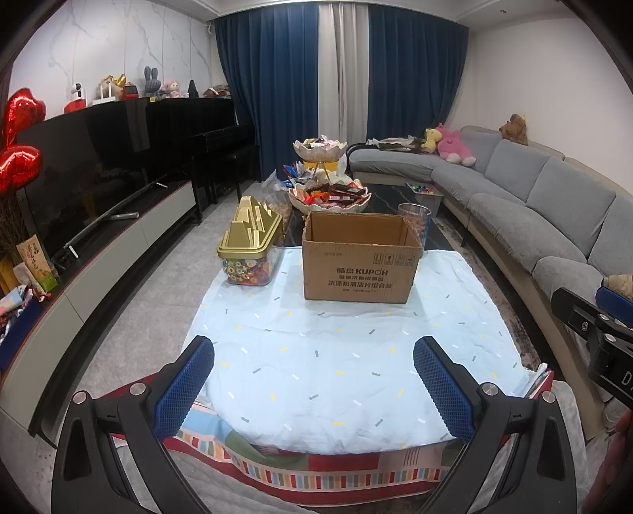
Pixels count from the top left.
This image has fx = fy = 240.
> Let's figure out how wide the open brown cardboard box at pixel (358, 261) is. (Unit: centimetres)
22.7 cm
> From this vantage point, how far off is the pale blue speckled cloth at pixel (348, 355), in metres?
0.418 m
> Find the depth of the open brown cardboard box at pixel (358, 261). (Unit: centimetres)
46.2 cm
